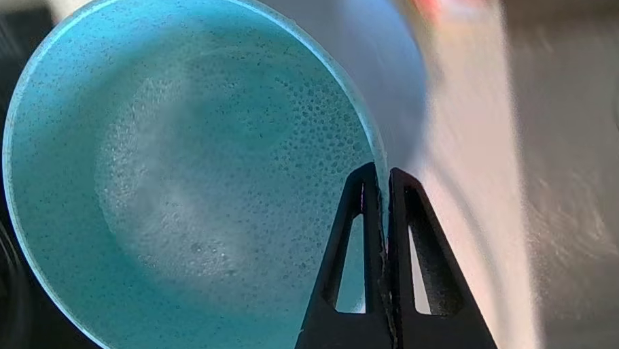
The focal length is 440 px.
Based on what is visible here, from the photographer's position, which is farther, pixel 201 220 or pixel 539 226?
pixel 539 226

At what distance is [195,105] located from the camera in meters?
0.18

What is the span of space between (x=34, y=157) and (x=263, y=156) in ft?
0.26

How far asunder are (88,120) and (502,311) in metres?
0.28

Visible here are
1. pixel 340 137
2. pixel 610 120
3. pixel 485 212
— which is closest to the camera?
pixel 340 137

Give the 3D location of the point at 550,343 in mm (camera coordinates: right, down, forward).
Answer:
(285, 199, 497)

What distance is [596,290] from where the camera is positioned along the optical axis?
515 mm

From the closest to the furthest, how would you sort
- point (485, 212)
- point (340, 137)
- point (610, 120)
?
point (340, 137)
point (485, 212)
point (610, 120)

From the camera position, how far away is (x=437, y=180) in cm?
29.4

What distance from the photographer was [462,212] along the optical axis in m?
0.29

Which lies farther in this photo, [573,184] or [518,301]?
[573,184]

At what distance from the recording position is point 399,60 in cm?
27.8

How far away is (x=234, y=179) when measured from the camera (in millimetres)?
182

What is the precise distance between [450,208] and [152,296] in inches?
7.81

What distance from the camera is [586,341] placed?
49.3cm

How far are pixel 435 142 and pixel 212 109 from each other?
0.17 m

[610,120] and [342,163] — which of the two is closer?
[342,163]

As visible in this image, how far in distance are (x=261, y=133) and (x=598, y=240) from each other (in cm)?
51.1

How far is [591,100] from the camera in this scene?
0.50m

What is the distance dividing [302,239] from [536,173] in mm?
436

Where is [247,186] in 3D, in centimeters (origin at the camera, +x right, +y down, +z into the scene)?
(-2.4, 0.5, 18.1)

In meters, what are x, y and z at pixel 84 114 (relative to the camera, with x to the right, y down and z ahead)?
(-0.082, -0.022, 0.169)

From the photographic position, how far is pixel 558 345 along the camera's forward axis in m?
0.49
